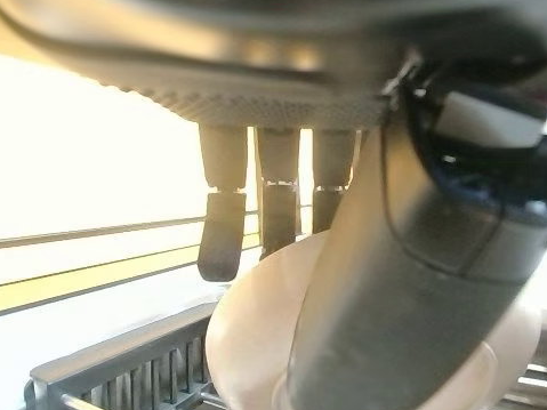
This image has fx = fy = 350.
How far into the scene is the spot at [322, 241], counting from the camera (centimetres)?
10.1 centimetres.

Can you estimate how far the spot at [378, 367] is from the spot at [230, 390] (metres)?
0.059 metres.

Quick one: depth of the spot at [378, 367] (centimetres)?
7.4 centimetres.

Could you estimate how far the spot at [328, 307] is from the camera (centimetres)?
7.6 centimetres.

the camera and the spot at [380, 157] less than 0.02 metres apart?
No.

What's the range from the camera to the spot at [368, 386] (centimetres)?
7.8 centimetres.

